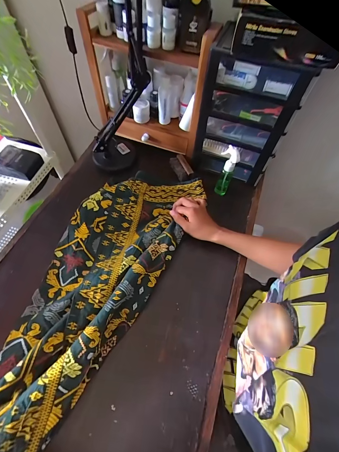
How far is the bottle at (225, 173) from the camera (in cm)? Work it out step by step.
Edge pixels: (232, 145), (222, 195)
True size across the line of sight ≈ 14.6 cm
Size in the image = √((232 - 222)² + (195 - 145)²) = 51 px
Focal length ≈ 220 px
Depth = focal length × true size / size in the image = 220 × 14.6 / 51 = 63.0 cm
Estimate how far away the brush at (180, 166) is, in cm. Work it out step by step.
Edge pixels: (176, 155), (190, 179)
True size across the line of sight ≈ 8.8 cm
Size in the image = √((190 - 176)² + (179 - 155)²) = 28 px
Depth = focal length × true size / size in the image = 220 × 8.8 / 28 = 69.1 cm
